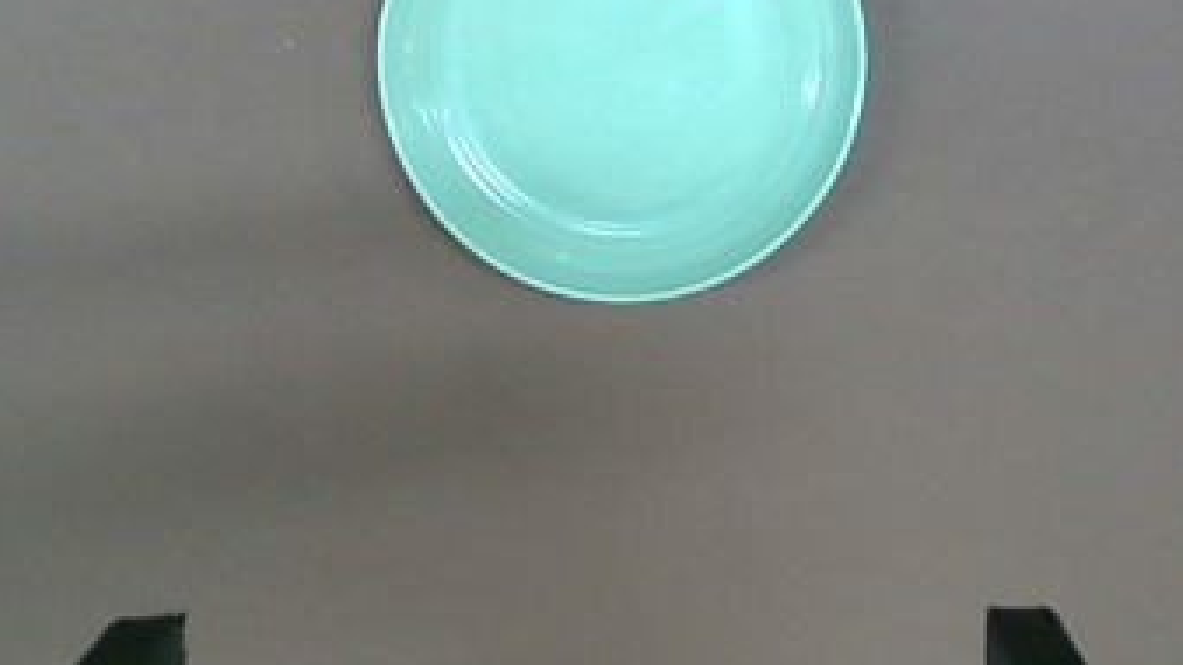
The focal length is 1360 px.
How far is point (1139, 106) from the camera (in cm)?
57.3
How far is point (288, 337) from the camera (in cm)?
58.8
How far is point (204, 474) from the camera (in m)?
0.596
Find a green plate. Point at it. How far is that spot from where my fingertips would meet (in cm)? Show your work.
Where the fingertips would meet: at (587, 635), depth: about 16.4 cm
Green plate: at (624, 54), depth: about 56.8 cm
Forward = object depth - fingertip depth = 56.8 - 16.4 = 40.4 cm
Right of the fingertips: about -1.1 cm
Down from the fingertips: about -9.7 cm
Straight-line distance = sqrt(forward^2 + right^2 + down^2) = sqrt(40.4^2 + (-1.1)^2 + (-9.7)^2) = 41.6 cm
